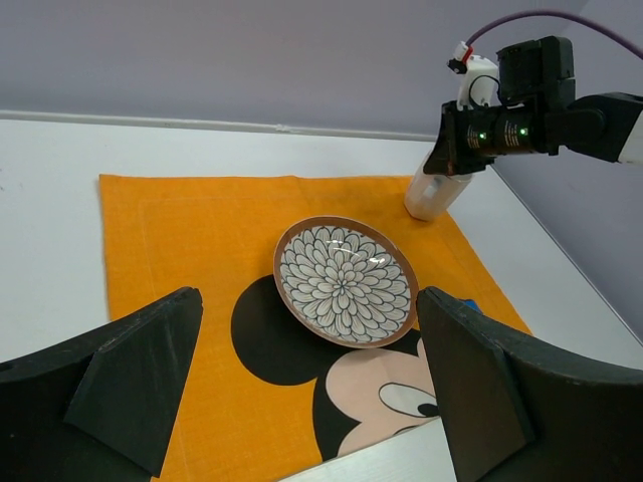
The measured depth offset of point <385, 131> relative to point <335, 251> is 29.7 centimetres.
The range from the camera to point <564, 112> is 39.3 centimetres.
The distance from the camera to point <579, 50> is 78.9 centimetres.
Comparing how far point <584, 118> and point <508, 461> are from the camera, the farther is point <584, 118>.
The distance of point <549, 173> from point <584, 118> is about 54.5 centimetres.
